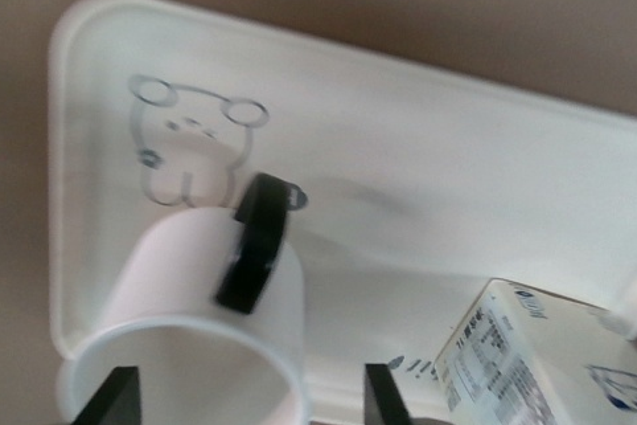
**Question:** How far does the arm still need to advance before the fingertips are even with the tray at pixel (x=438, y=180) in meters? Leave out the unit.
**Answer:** 0.08

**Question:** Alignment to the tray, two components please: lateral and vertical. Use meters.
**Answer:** right by 0.08, then up by 0.06

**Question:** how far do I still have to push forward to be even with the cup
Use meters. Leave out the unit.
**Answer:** 0.02

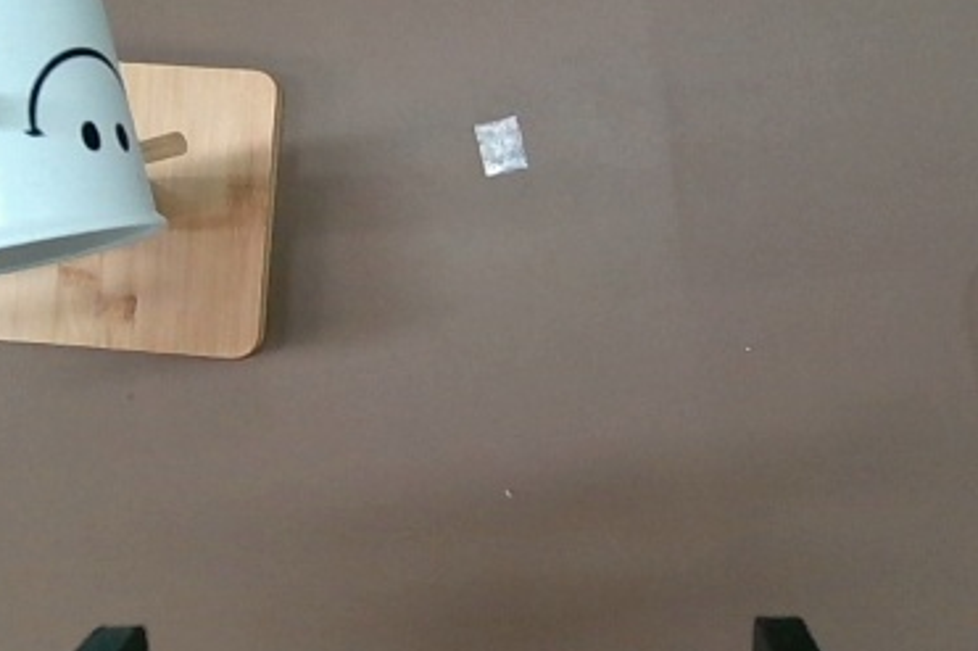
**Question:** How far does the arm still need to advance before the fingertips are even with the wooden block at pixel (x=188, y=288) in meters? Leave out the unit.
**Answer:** 0.41

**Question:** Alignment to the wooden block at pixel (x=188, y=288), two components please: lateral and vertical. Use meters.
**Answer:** left by 0.18, then up by 0.01

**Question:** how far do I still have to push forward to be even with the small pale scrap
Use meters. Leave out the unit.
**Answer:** 0.41

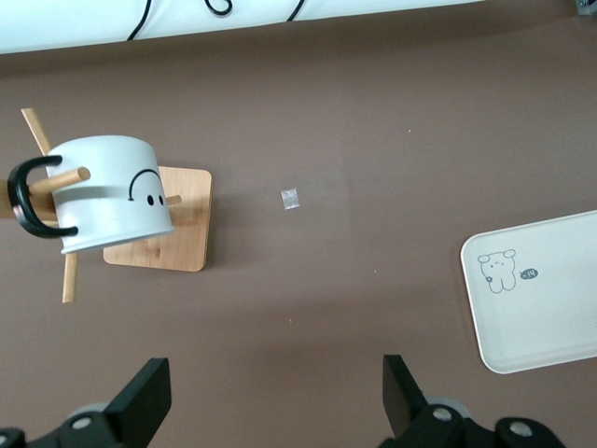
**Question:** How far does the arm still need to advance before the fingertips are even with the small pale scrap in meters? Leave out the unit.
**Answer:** 0.42

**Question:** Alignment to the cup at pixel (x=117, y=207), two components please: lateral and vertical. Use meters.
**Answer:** left by 0.14, then up by 0.07

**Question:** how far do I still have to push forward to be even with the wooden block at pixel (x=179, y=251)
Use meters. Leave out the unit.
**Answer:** 0.41

